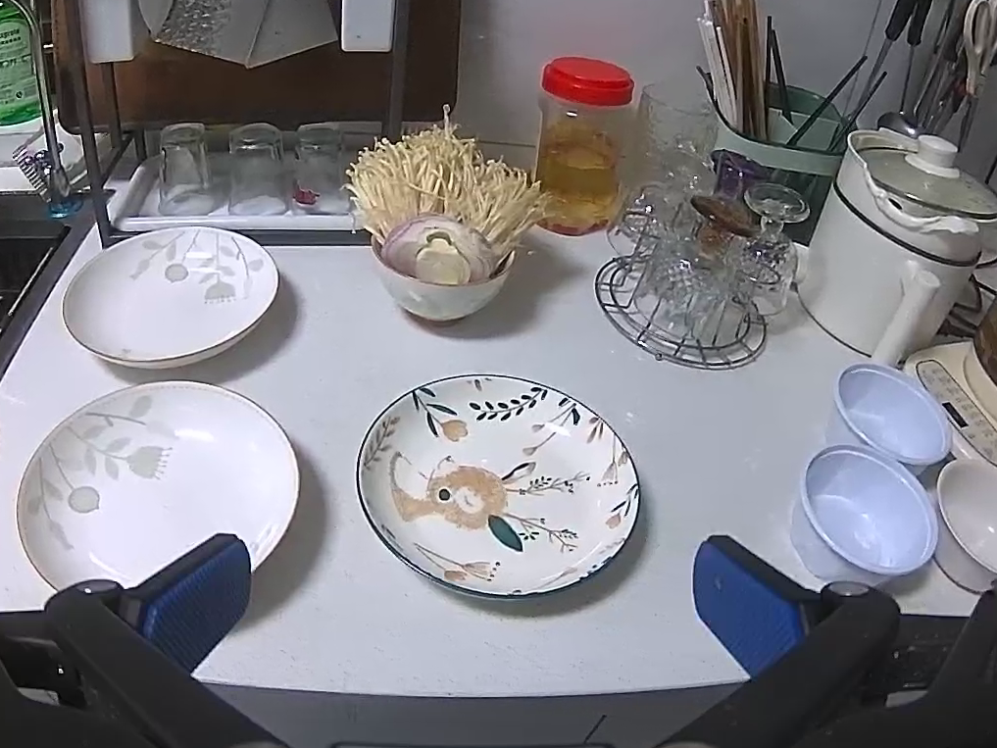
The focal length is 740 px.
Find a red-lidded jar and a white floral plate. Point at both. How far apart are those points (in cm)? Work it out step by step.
Red-lidded jar: pixel (586, 96), depth ≈ 67.7 cm
White floral plate: pixel (505, 490), depth ≈ 49.0 cm
Offset across the image ≈ 35.8 cm
Depth offset = 67.7 − 49.0 = 18.7 cm
Total distance = √(offset across the image² + depth offset²) = √(35.8² + 18.7²) = 40.4 cm
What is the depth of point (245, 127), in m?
0.677
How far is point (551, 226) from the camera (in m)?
0.759
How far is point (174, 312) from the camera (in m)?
0.593
